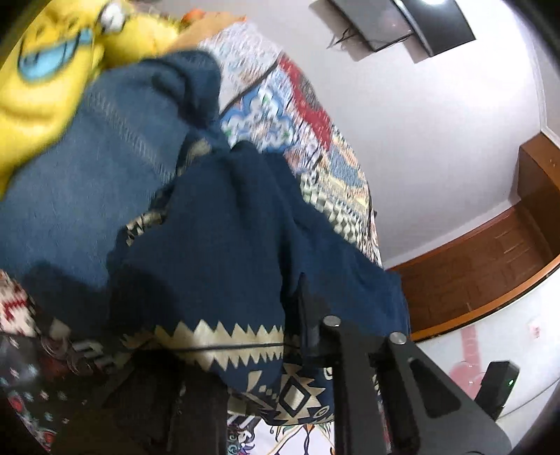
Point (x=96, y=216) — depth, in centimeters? Approx. 10.6 centimeters
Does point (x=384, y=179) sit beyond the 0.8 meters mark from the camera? Yes
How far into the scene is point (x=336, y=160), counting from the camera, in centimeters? Approx. 47.5 centimeters
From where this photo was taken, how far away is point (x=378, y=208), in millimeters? Approx. 1563 millimeters
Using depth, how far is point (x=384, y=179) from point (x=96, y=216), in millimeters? Approx. 1548 millimeters
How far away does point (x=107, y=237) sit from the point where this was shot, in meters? Approx. 0.110 meters
